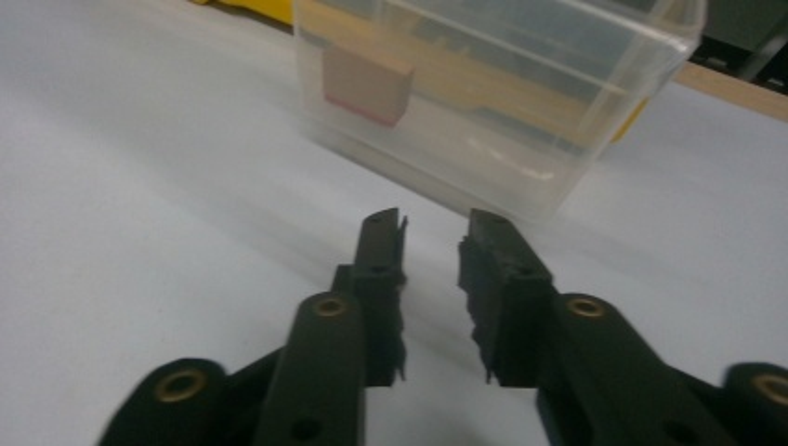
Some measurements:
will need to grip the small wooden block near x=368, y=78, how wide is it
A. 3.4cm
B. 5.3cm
A
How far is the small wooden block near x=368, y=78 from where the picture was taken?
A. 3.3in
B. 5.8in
B
